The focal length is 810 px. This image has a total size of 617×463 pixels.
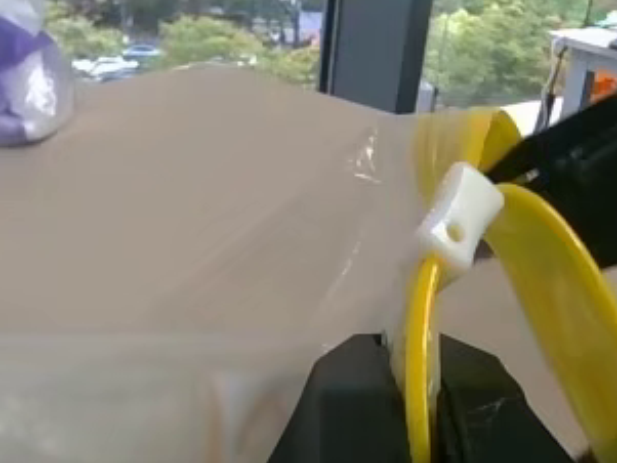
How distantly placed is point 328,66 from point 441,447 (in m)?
1.14

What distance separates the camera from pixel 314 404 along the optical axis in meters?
0.07

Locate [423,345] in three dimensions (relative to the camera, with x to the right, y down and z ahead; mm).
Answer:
(11, 11, 76)

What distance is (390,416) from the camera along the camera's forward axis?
72 millimetres

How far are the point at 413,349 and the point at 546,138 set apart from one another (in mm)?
53

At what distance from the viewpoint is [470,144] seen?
4.84 inches

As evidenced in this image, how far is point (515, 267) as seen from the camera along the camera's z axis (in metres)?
0.11

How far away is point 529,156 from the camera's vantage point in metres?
0.12

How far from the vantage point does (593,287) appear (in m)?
0.09

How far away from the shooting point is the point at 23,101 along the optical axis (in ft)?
1.71

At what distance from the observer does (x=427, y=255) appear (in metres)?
0.09

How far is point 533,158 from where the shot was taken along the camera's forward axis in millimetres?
114

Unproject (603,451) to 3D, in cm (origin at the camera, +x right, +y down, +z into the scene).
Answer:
(3.2, 2.4, 8.6)

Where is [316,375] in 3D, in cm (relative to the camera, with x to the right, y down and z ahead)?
(0.1, 1.4, 7.9)
